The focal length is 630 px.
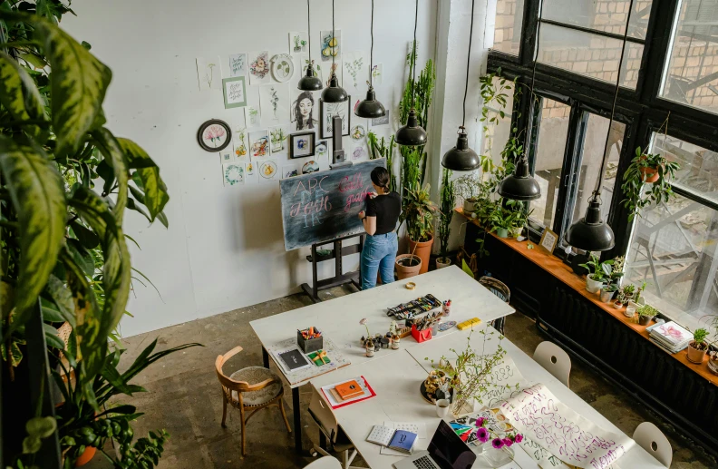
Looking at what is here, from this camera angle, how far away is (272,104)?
20.9ft

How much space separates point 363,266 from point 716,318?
325cm

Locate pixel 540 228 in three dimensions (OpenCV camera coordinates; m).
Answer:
(2.00, -0.07, 6.97)

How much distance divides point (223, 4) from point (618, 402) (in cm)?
510

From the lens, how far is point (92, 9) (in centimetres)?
531

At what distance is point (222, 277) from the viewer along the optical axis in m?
6.78

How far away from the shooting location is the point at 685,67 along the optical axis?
504cm

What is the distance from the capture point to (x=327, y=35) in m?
6.38

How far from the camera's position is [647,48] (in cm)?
526

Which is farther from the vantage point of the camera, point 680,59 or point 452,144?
point 452,144

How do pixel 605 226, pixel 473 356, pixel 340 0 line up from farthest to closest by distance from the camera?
pixel 340 0
pixel 473 356
pixel 605 226

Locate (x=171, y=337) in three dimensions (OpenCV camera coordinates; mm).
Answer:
(-1930, 1056, 6547)

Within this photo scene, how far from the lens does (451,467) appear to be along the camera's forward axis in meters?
3.84

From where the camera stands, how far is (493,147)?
24.4ft

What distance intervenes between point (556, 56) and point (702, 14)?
1597 millimetres

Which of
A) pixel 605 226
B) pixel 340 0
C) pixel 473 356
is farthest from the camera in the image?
pixel 340 0

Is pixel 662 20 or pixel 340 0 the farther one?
pixel 340 0

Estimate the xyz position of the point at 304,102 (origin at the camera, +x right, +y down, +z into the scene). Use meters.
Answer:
(-0.56, -1.35, 6.50)

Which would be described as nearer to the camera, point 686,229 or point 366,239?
point 686,229

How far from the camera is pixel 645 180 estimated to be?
527 centimetres

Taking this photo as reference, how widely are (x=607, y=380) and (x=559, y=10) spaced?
3.58m

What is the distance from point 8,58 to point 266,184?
222 inches

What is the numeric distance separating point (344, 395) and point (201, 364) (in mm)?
2171
